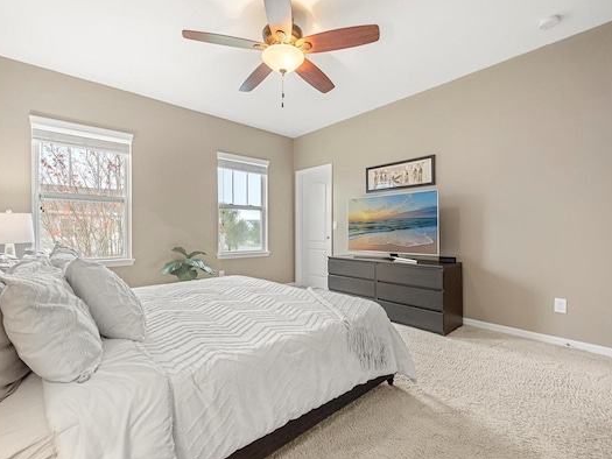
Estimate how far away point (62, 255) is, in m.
1.745
